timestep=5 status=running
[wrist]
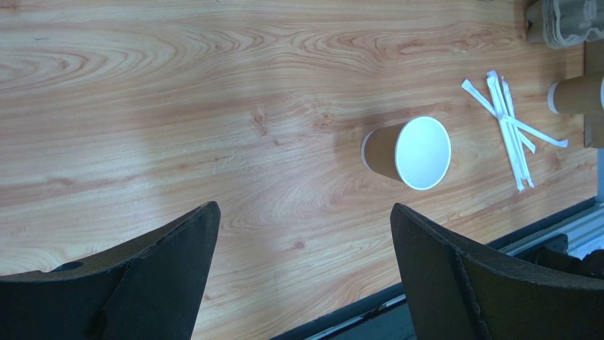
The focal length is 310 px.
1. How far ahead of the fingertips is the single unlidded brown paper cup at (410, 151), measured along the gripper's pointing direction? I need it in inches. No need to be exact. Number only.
7
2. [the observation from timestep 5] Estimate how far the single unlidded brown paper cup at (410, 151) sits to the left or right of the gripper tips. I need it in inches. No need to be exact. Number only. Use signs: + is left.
-5
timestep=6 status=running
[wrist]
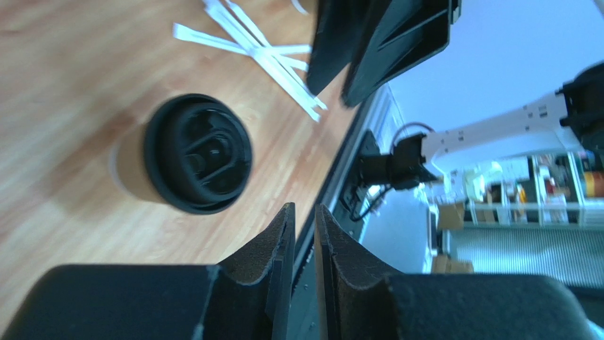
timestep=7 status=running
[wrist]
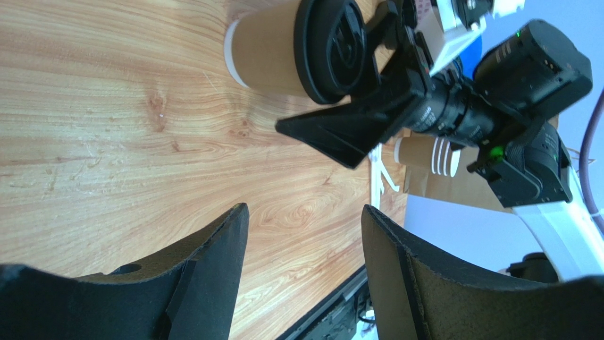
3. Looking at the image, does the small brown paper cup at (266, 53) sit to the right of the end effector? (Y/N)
N
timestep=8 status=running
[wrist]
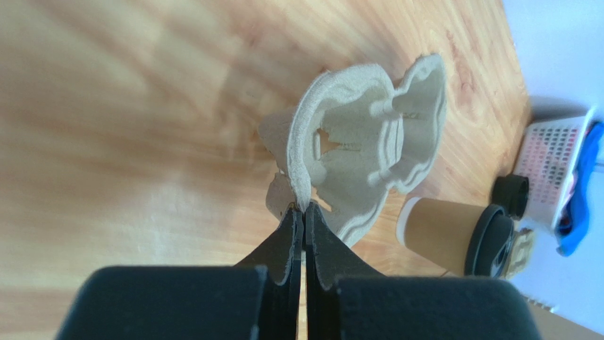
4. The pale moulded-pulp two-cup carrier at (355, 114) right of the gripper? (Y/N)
Y
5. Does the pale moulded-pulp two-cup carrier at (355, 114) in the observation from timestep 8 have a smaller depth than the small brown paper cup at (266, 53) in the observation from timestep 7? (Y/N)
Y
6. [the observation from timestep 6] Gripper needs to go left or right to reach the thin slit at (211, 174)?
left
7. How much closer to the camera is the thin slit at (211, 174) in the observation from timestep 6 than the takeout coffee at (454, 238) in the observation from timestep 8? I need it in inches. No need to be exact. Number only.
4
